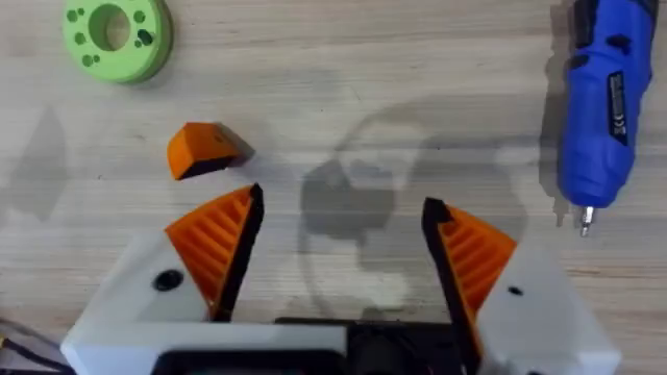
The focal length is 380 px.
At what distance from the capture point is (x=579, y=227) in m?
0.315

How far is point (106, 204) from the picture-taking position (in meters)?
0.359

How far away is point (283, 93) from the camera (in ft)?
1.073

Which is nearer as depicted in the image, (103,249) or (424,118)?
(424,118)

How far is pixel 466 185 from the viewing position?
32.1cm

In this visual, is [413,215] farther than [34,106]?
No

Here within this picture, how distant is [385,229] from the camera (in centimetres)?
33.3

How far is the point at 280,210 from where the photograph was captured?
0.341 metres

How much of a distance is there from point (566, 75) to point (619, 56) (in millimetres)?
43

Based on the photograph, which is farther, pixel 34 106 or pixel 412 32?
pixel 34 106

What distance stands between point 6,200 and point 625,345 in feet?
1.908

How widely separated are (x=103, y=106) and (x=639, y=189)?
1.520 feet

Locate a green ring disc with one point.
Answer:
(116, 38)

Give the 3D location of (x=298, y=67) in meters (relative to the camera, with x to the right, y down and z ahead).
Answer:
(-0.033, -0.097, 0.323)

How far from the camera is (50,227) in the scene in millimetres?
369

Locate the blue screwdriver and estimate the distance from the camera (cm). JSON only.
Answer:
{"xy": [604, 104], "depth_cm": 26.2}

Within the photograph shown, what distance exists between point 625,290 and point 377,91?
0.266m

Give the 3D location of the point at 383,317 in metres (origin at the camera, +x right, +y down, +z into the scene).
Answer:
(0.041, 0.122, 0.344)

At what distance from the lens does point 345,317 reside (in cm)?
34.8
